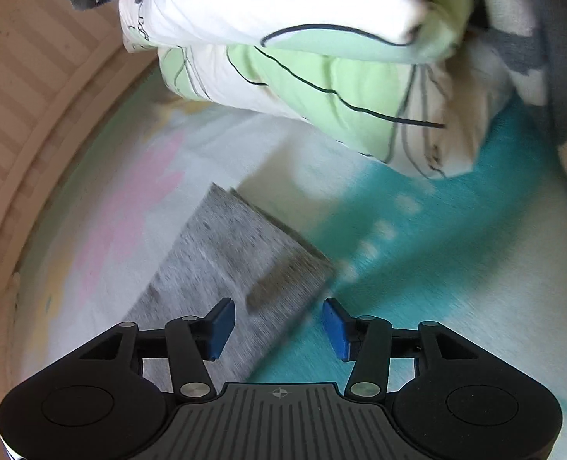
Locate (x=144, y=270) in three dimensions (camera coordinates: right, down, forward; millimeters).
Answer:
(-153, 43, 292)

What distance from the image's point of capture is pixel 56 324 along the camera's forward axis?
41.2cm

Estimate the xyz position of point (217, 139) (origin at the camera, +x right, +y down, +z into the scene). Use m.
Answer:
(-0.078, -0.108, 0.326)

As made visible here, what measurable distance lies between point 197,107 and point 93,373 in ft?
1.411

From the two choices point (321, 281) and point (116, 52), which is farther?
point (116, 52)

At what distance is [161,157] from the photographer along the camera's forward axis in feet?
1.338

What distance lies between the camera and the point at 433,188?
16.0 centimetres

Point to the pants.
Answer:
(236, 244)

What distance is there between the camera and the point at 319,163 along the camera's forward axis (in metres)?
0.217

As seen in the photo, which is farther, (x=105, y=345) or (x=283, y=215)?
(x=283, y=215)

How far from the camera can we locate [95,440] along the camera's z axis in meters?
0.034

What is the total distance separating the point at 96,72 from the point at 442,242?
110.6 cm

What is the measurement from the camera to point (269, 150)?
257mm

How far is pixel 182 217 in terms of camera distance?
0.962 feet

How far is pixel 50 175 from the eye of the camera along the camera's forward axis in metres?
0.822

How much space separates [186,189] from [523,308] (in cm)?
32.4

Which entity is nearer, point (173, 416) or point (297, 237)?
point (173, 416)

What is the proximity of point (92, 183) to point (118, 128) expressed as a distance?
0.221m
